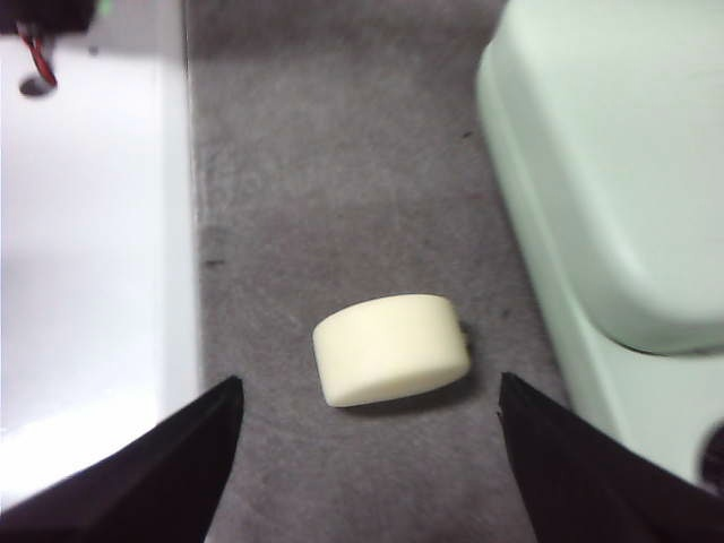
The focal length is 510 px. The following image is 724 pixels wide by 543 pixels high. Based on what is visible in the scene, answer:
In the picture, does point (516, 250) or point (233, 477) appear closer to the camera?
point (233, 477)

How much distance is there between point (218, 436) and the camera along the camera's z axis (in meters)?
0.104

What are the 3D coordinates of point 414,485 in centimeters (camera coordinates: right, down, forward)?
(1.8, 8.9, 21.0)

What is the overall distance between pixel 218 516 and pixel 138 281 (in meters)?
0.111

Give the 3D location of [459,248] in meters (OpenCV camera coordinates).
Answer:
(0.045, -0.011, 0.259)

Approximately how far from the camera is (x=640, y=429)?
0.558ft

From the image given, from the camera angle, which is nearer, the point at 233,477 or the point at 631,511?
the point at 631,511

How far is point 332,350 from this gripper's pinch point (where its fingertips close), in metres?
0.082

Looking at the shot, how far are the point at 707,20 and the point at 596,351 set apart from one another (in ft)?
0.501

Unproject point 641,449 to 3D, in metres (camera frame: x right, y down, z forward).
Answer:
(0.088, 0.059, 0.167)

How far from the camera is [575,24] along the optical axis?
207 mm

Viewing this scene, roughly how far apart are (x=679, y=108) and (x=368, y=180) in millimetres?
143

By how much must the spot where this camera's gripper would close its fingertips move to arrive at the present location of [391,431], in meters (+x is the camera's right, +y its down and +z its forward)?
(0.008, 0.040, 0.096)

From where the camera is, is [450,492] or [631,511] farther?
[450,492]

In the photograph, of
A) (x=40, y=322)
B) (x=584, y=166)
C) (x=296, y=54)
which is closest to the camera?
(x=584, y=166)

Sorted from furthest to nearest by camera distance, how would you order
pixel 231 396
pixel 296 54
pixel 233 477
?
1. pixel 296 54
2. pixel 233 477
3. pixel 231 396

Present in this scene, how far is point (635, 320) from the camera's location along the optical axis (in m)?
0.168

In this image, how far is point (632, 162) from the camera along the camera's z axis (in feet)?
0.584

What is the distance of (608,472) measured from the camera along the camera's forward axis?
0.258 feet

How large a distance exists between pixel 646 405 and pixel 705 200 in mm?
72

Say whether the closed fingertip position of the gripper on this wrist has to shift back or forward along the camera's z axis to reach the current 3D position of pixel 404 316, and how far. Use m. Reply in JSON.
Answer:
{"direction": "forward", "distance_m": 0.077}

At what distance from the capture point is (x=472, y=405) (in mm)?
226

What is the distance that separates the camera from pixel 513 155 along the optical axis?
22.0 centimetres

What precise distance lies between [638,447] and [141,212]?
236 mm

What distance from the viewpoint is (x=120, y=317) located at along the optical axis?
23.2 centimetres

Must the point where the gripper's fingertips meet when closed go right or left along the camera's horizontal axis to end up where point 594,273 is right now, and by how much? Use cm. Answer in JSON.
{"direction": "right", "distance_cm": 7.5}

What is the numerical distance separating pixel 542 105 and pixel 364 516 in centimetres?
17.4
